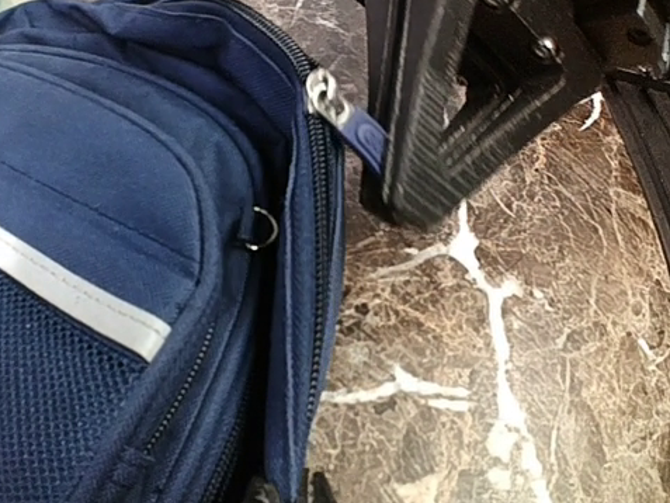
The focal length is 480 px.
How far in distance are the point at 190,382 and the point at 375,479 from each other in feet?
0.271

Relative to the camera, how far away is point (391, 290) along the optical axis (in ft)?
0.628

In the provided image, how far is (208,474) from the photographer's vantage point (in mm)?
92

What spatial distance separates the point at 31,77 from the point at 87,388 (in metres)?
0.111

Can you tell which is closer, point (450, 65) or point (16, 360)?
point (16, 360)

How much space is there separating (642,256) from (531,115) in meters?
0.134

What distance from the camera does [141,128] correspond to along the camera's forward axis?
12.3cm

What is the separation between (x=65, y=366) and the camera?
0.293ft

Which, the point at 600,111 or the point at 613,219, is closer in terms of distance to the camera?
the point at 613,219

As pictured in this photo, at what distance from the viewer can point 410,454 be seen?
15.3 centimetres

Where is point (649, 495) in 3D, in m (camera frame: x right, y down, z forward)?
(0.122, 0.091, 0.141)

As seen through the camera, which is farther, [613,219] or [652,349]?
[613,219]

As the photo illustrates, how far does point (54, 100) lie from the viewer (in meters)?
0.127

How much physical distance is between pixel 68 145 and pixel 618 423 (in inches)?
8.42

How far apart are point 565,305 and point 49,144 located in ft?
0.658

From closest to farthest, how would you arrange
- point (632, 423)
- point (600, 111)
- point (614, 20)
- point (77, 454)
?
point (77, 454)
point (614, 20)
point (632, 423)
point (600, 111)

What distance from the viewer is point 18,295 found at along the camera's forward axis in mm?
97

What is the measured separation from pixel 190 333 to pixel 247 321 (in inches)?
0.76

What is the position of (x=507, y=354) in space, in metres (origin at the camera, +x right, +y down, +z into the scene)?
(0.067, 0.040, 0.176)

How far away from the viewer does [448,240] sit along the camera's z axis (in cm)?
20.7

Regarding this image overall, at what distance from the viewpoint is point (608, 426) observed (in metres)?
0.158

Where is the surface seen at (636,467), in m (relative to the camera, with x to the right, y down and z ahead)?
(0.117, 0.082, 0.148)

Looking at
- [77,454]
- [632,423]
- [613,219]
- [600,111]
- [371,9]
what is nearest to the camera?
[77,454]
